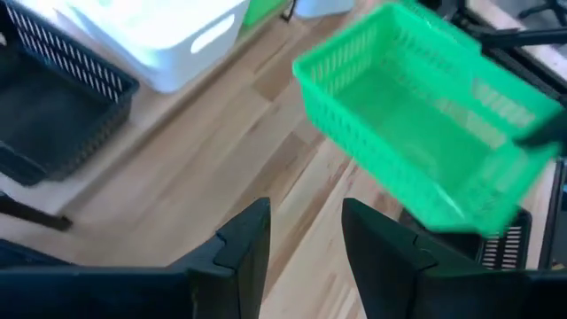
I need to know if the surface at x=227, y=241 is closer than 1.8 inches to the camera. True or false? false
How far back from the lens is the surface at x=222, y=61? I'd say 34.3 centimetres.
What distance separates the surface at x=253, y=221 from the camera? Roughly 8.2 centimetres.
